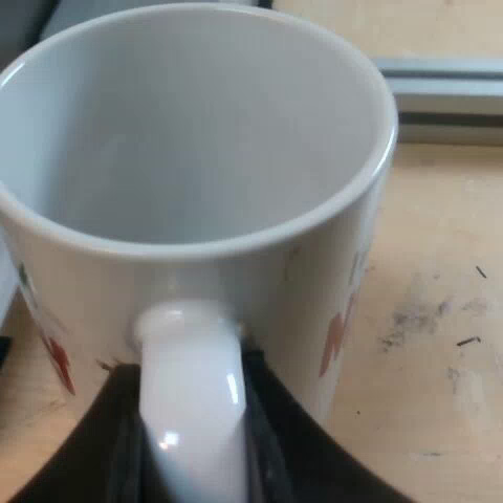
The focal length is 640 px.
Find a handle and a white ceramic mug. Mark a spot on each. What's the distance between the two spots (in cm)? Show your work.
Handle: at (192, 385), depth: about 10.0 cm
White ceramic mug: at (182, 159), depth: about 18.2 cm
Gap across the image: about 4.8 cm
Depth gap = 18.2 - 10.0 = 8.2 cm
Distance = sqrt(gap across the image^2 + depth gap^2) = sqrt(4.8^2 + 8.2^2) = 9.5 cm
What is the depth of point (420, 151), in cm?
32.9
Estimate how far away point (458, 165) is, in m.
0.32
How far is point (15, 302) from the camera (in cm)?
29.9
